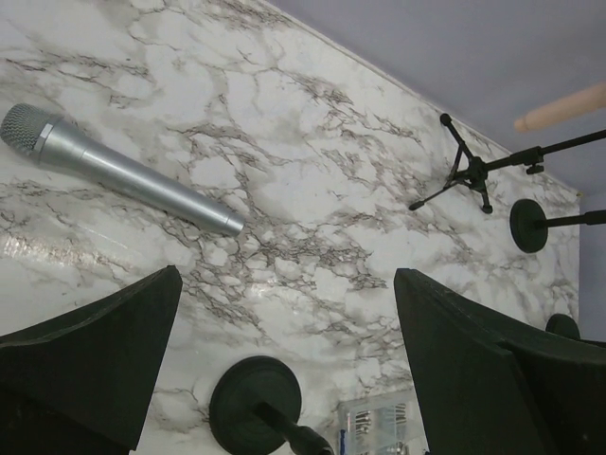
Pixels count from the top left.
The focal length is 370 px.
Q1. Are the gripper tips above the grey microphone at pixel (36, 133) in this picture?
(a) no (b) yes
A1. a

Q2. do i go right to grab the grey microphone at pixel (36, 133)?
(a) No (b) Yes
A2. a

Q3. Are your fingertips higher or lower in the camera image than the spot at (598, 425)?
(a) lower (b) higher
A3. b

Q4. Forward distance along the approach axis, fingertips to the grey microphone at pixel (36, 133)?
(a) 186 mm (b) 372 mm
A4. a

